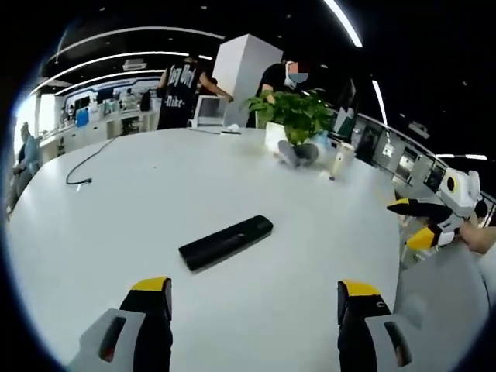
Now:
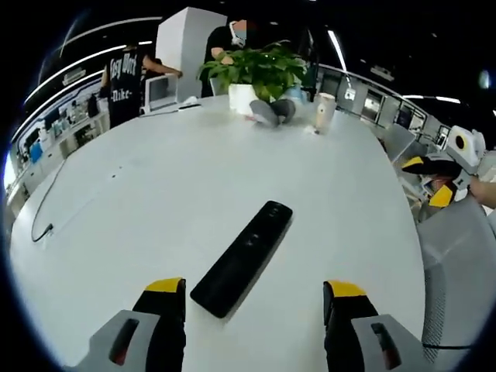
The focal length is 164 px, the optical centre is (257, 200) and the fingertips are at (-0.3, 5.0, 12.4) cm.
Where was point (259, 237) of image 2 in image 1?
[244, 236]
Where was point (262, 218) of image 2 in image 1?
[248, 223]
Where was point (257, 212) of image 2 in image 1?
[247, 219]
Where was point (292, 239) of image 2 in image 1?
[265, 246]
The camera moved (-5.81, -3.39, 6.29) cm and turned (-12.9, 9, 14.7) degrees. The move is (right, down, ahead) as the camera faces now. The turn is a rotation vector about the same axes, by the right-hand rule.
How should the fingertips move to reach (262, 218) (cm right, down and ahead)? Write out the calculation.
In image 1: (248, 223)
Lens distortion: small
With the camera's turn undone = (248, 223) rotated by (12.9, -9, -14.7) degrees = (224, 191)
Disparity in x = 224 - 262 = -38 px
Pixels from centre = 224 - 257 = -33 px
Depth = (focal length × move right - pixels from centre × move ahead) / disparity = (164 × (-5.81) - (-33) × 6.29) / (-38) = (-952.84 - (-207.57)) / (-38) = -745.27 / (-38) = 19.6 cm
Right of the camera = (x - centre x) × depth / focal length = (262 - 257) × 19.6 / 164 = 0.6 cm
Down from the camera = (y - centre y) × depth / focal length = (218 - 200) × 19.6 / 164 = 2.2 cm
From the fingertips = (right, down, depth) - fingertips = (0.6, 2.2, 19.6) - (-0.3, 5.0, 12.4) = (0.9, -2.8, 7.2) cm
Between the fingers? no
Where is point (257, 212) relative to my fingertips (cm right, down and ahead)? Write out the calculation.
In image 1: (247, 219)
Lens distortion: small
With the camera's turn undone = (247, 219) rotated by (12.9, -9, -14.7) degrees = (221, 188)
Disparity in x = 221 - 257 = -36 px
Pixels from centre = 221 - 257 = -36 px
Depth = (focal length × move right - pixels from centre × move ahead) / disparity = (164 × (-5.81) - (-36) × 6.29) / (-36) = (-952.84 - (-226.44)) / (-36) = -726.4 / (-36) = 20.2 cm
Right of the camera = (x - centre x) × depth / focal length = (257 - 257) × 20.2 / 164 = 0.0 cm
Down from the camera = (y - centre y) × depth / focal length = (212 - 200) × 20.2 / 164 = 1.5 cm
From the fingertips = (right, down, depth) - fingertips = (0.0, 1.5, 20.2) - (-0.3, 5.0, 12.4) = (0.3, -3.5, 7.8) cm
Between the fingers? no
